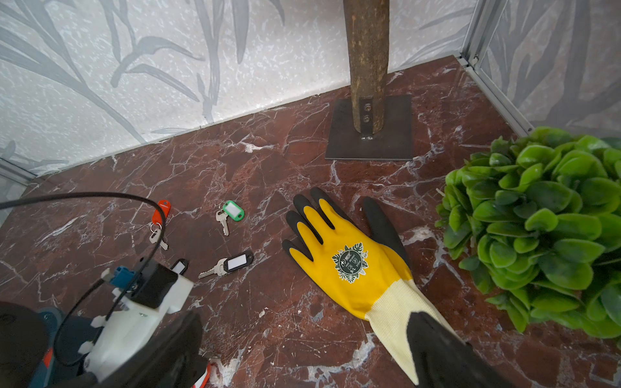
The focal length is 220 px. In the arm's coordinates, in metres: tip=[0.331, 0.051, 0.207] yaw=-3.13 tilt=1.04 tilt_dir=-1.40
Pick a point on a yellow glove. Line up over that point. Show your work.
Yellow glove: pixel (354, 264)
Where the gripper would land: (349, 334)
Offset right in the image ≈ 0.017 m
Offset up in the image ≈ 0.068 m
Image right, in the arm's axes = (cos(yaw), sin(yaw)) = (cos(-3.13), sin(-3.13)) = (-1.000, -0.012)
Image up, in the arm's axes = (-sin(yaw), cos(yaw)) = (0.012, -1.000)
Move = offset right · image right + offset up · image up = 0.017 · (-1.000, -0.012) + 0.068 · (0.012, -1.000) = (-0.016, -0.068) m
New position = tip + move = (0.331, 0.051) + (-0.016, -0.068) = (0.315, -0.017) m
Length of the move = √((-0.016)² + (-0.068)²) = 0.070 m
Lined up before the move (within 0.02 m)? 0.070 ≥ 0.02, so no
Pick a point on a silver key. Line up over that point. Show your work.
Silver key: pixel (221, 216)
Where the gripper would land: (349, 334)
Offset right in the image ≈ -0.208 m
Offset up in the image ≈ 0.168 m
Image right, in the arm's axes = (cos(yaw), sin(yaw)) = (cos(-3.13), sin(-3.13)) = (-1.000, -0.012)
Image up, in the arm's axes = (-sin(yaw), cos(yaw)) = (0.012, -1.000)
Move = offset right · image right + offset up · image up = -0.208 · (-1.000, -0.012) + 0.168 · (0.012, -1.000) = (0.210, -0.166) m
New position = tip + move = (0.331, 0.051) + (0.210, -0.166) = (0.541, -0.115) m
Length of the move = √(0.210² + (-0.166)²) = 0.268 m
Lined up before the move (within 0.02 m)? 0.268 ≥ 0.02, so no
